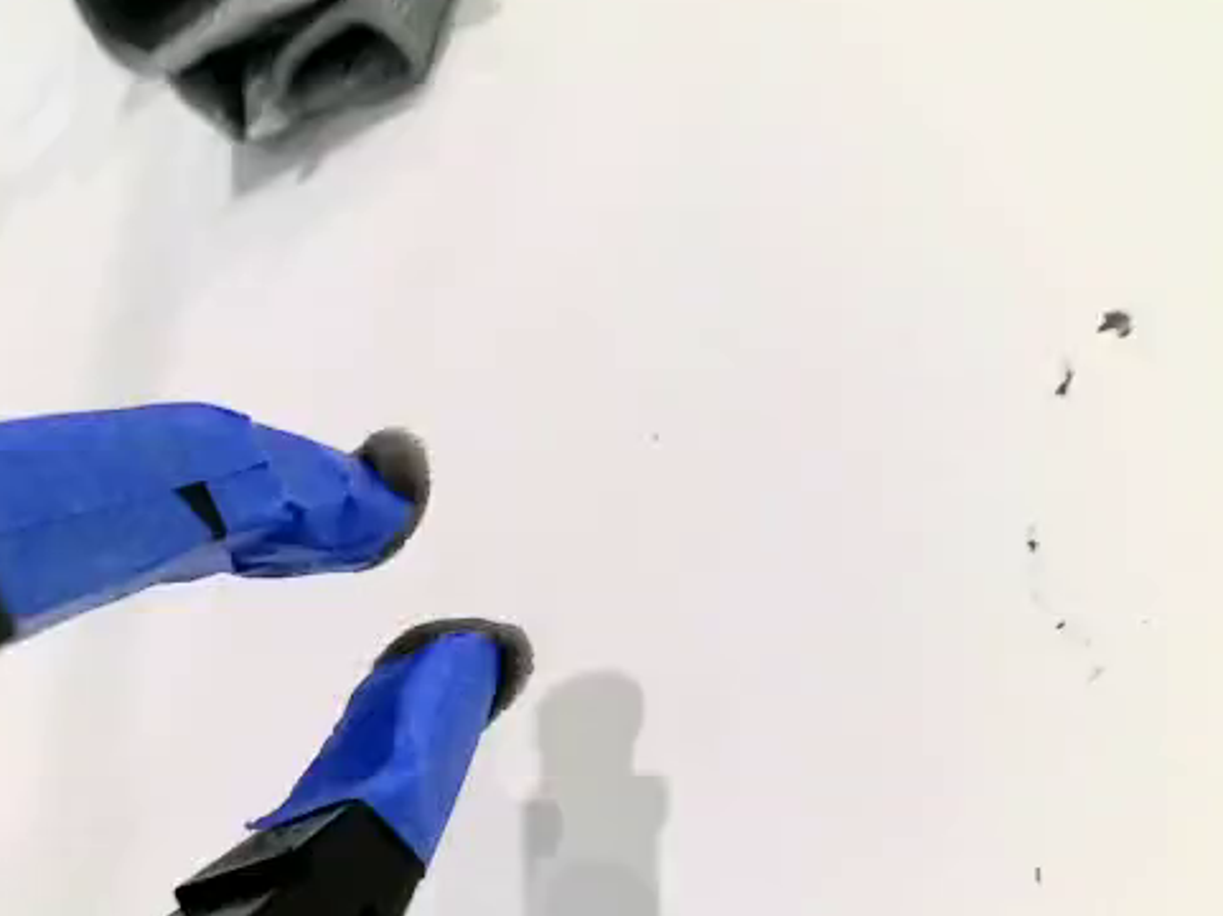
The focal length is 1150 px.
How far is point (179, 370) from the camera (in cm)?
30.9
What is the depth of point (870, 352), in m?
0.167
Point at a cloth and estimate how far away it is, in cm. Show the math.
Location: (283, 24)
Edge pixels: (92, 30), (443, 30)
Size in pixels = 443 - 92 = 351 px
Physical size ~ 8.9 cm
Depth = focal length * physical size / size in pixels = 1150 * 8.9 / 351 = 29.2 cm
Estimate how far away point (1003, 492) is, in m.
0.145
